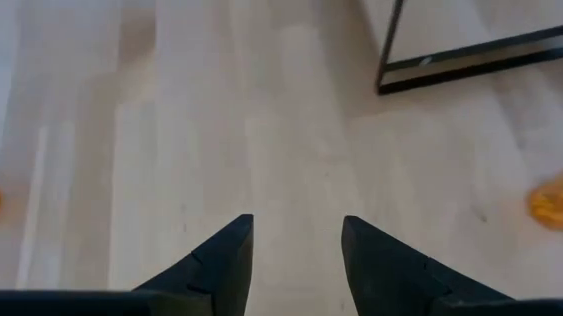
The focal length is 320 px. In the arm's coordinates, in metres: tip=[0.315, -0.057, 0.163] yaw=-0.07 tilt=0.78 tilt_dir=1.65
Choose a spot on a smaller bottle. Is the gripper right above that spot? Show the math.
Smaller bottle: pixel (559, 197)
Where the gripper would land: (313, 282)
Offset right in the image ~ 0.180 m
Offset up in the image ~ 0.053 m
Image right, in the arm's axes = (cos(yaw), sin(yaw)) = (cos(-0.07), sin(-0.07)) = (0.998, -0.070)
Image up, in the arm's axes = (-sin(yaw), cos(yaw)) = (0.070, 0.998)
Move = offset right * image right + offset up * image up = 0.180 * (0.998, -0.070) + 0.053 * (0.070, 0.998) = (0.183, 0.040) m
New position = tip + move = (0.315, -0.057) + (0.183, 0.040) = (0.498, -0.017) m
Length of the move = sqrt(0.183**2 + 0.040**2) = 0.187 m
Lined up (within 0.02 m)? 0.187 >= 0.02, so no
